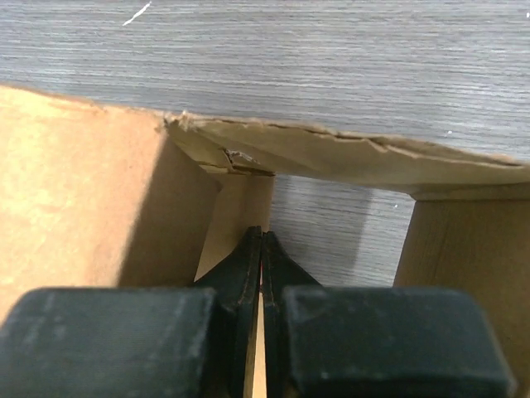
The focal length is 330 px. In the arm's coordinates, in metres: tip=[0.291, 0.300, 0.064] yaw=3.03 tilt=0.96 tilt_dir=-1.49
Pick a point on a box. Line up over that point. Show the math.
Box: at (118, 194)
Going straight down, the gripper lands at: (260, 237)
Offset right in the picture: about 0.002 m
Offset up in the picture: about 0.013 m
Picture right, in the arm's axes = (cos(yaw), sin(yaw)) = (cos(3.03), sin(3.03)) = (-0.994, 0.111)
Picture up, in the arm's axes = (-sin(yaw), cos(yaw)) = (-0.111, -0.994)
Move = offset right * picture right + offset up * picture up = 0.002 * (-0.994, 0.111) + 0.013 * (-0.111, -0.994) = (-0.003, -0.013) m
Goal = tip + move = (0.291, 0.300) + (-0.003, -0.013) = (0.288, 0.287) m
Distance to move = sqrt((-0.003)^2 + (-0.013)^2) = 0.013 m
Lined up before the move (within 0.02 m)? 0.013 < 0.02, so yes
